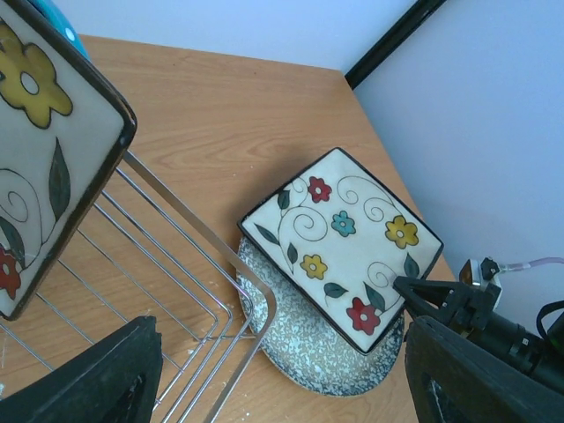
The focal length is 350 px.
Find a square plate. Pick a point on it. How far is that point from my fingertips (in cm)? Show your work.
Where the fingertips would meet: at (284, 338), depth ≈ 9.5 cm
Square plate: at (333, 228), depth ≈ 45.4 cm
Forward = object depth − fingertip depth = 45.4 − 9.5 = 35.9 cm
Right of the fingertips ≈ 7.0 cm
Down from the fingertips ≈ -1.4 cm
Distance = √(forward² + right² + down²) = √(35.9² + 7.0² + (-1.4)²) = 36.6 cm
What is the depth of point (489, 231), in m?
0.66
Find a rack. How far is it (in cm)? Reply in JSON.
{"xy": [142, 256], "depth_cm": 35.9}
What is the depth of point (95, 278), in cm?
32.6
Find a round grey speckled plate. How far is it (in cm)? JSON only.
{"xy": [302, 344], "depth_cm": 40.8}
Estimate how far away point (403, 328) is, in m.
0.49
